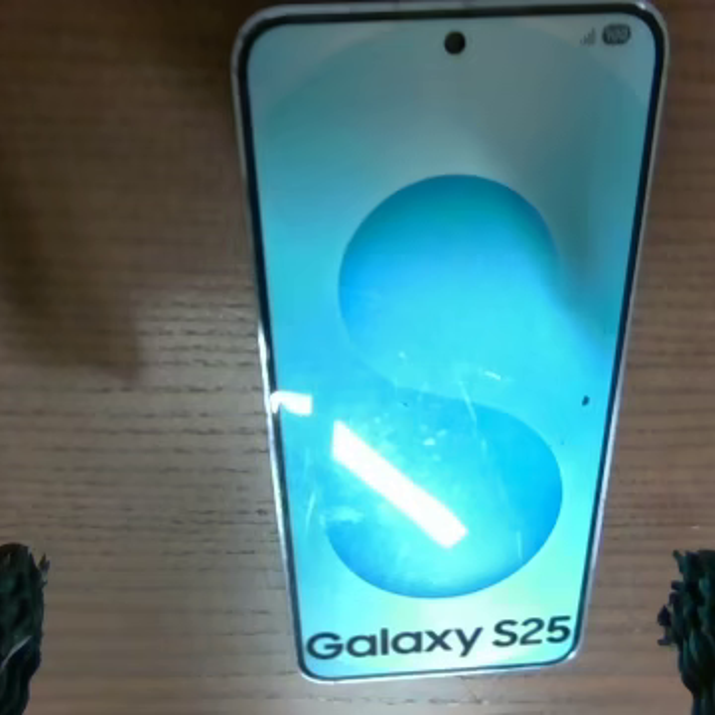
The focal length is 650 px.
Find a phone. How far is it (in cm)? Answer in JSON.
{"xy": [449, 120], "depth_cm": 10.5}
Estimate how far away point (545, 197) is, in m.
0.111
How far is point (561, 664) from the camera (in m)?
0.171
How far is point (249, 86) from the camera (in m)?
0.100
